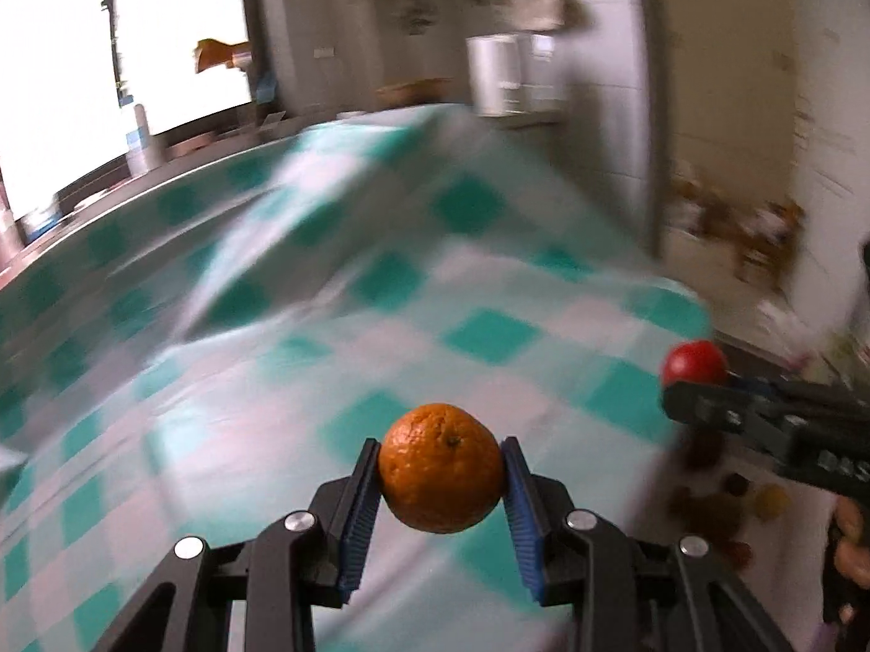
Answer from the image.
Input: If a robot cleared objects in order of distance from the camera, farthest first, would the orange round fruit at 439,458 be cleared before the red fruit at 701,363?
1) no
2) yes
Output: 1) no
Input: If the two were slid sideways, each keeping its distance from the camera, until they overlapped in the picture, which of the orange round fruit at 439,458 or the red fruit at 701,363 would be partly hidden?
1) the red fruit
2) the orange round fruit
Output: 1) the red fruit
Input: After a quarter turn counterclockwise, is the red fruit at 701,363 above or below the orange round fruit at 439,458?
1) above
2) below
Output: 1) above
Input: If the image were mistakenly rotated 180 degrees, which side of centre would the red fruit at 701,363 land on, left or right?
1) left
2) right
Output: 1) left
